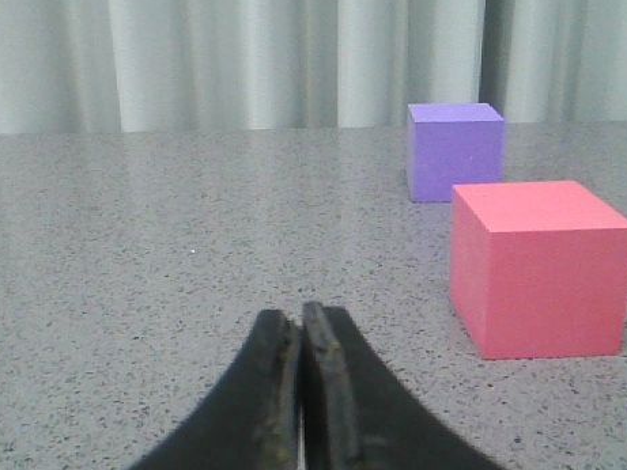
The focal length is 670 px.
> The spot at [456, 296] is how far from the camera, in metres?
~0.334 m
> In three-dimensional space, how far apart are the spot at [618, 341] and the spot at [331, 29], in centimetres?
~48.0 cm
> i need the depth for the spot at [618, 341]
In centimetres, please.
~29.5 cm
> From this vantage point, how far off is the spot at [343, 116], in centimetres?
~70.1 cm
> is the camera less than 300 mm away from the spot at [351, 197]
no
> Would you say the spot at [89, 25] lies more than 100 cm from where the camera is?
no
